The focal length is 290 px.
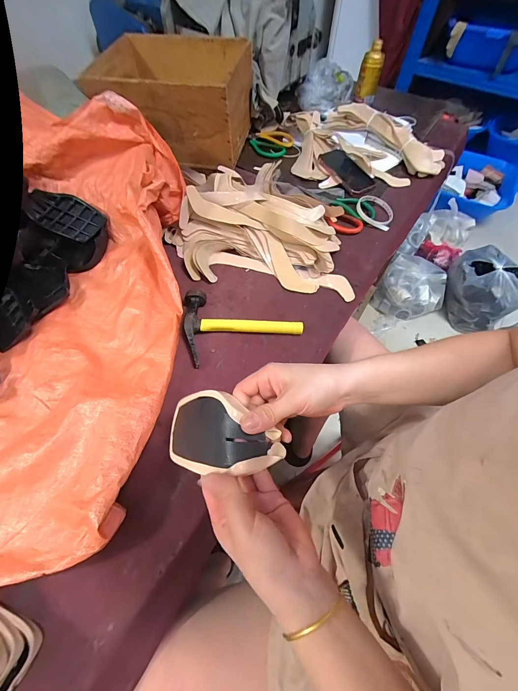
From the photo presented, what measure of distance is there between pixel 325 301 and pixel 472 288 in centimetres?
97.2

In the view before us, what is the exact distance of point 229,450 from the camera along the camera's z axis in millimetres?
276

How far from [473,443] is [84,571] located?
0.41 meters

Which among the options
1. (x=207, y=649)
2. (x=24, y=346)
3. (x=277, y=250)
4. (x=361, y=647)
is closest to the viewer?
(x=361, y=647)

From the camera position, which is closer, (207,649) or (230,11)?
(207,649)

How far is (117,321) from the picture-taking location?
19.47 inches

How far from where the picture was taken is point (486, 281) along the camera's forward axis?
45.20 inches

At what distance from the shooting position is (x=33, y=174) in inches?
22.32

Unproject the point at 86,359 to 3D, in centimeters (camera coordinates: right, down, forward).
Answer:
(-26.6, 2.2, 45.1)

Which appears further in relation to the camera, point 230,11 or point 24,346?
point 230,11

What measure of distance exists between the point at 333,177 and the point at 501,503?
0.73 meters

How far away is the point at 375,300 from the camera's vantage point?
1341 mm

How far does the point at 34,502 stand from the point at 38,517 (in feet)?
0.06

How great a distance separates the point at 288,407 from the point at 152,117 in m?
0.73

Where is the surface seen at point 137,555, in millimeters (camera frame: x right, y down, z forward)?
(-142, 245, 342)

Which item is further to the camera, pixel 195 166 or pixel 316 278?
pixel 195 166

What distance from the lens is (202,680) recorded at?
0.32 metres

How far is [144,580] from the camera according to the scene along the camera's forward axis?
330 mm

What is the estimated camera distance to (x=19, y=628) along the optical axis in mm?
298

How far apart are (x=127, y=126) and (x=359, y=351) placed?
0.61 meters

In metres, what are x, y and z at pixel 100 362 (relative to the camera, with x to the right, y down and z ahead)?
(-0.248, 0.027, 0.457)

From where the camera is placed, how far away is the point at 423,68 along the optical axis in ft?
5.49

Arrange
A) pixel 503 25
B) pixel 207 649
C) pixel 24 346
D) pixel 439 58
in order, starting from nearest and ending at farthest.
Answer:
pixel 207 649
pixel 24 346
pixel 503 25
pixel 439 58
